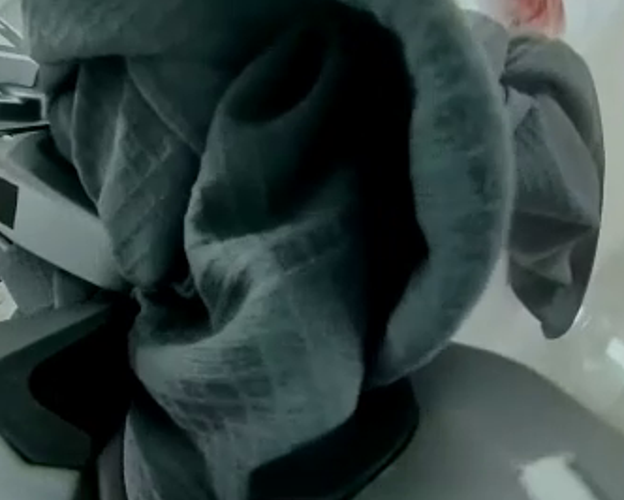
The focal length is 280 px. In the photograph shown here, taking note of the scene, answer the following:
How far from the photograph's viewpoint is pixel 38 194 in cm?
5.6

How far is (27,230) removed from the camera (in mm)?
62

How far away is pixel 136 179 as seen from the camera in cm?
5.1

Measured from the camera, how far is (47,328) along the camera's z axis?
0.054 m

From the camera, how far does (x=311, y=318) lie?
0.200 ft

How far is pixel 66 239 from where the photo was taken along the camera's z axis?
0.210 ft

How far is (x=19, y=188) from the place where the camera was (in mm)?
55
